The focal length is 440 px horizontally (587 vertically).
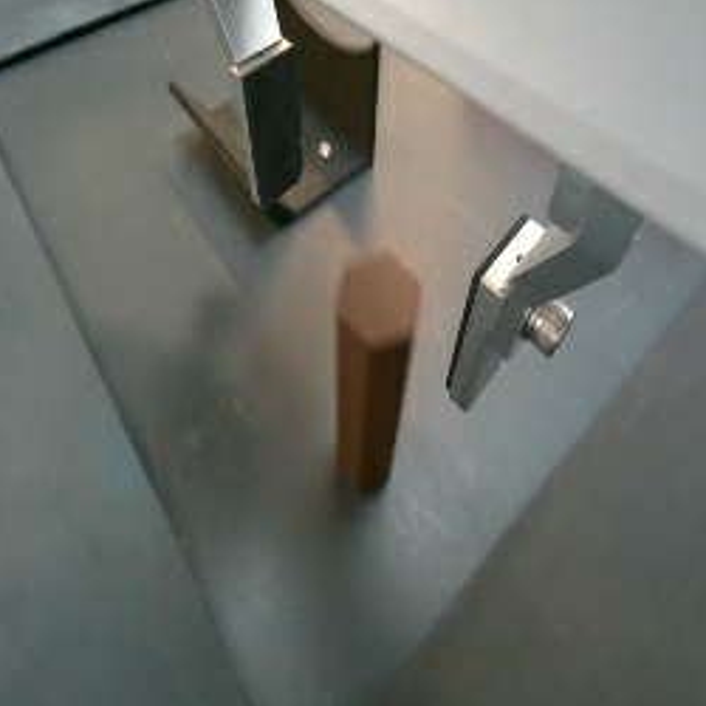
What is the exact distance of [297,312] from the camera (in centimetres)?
28.1

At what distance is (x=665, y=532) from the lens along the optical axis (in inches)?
6.74

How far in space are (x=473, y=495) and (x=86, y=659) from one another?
0.18 meters

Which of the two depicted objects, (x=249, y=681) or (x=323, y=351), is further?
(x=323, y=351)

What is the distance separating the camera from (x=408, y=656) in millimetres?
200

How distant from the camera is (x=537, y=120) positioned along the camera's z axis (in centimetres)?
7.2

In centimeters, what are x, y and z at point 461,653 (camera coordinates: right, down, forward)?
(4.4, 9.2, 17.9)

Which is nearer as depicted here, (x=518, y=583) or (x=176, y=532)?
(x=518, y=583)

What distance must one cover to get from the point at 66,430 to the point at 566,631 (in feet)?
0.74

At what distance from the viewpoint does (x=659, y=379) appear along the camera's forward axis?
0.24 m

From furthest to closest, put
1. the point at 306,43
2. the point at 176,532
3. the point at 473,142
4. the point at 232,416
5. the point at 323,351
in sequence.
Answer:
1. the point at 473,142
2. the point at 306,43
3. the point at 323,351
4. the point at 232,416
5. the point at 176,532

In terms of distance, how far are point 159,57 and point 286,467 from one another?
34.1cm

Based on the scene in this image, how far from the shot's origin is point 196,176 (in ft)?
1.10

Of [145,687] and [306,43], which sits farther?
[306,43]

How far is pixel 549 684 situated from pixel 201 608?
0.14 meters

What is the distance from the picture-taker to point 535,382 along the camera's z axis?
0.26m

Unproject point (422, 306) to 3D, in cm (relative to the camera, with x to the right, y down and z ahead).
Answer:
(4.5, -2.3, 28.6)

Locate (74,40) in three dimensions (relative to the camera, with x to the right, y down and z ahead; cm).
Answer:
(-27.2, -22.9, 42.0)

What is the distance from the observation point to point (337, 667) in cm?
19.7

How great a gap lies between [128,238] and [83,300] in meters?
0.05

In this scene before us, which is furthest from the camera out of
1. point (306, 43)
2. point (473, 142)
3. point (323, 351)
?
point (473, 142)

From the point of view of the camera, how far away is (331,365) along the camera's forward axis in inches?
10.42

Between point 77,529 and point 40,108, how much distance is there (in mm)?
325
